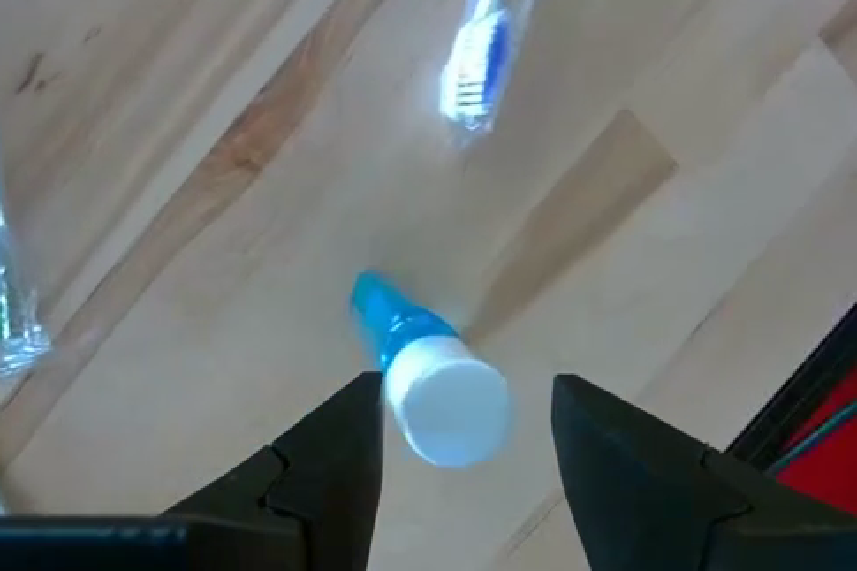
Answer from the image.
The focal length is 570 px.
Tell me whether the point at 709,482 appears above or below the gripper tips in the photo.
In the photo, the point at 709,482 is below the gripper tips.
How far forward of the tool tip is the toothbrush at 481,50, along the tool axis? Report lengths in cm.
12.0 centimetres ahead.
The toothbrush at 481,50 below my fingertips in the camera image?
No.
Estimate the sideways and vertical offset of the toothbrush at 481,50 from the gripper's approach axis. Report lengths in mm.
You'd move 13 millimetres to the right and 71 millimetres up.
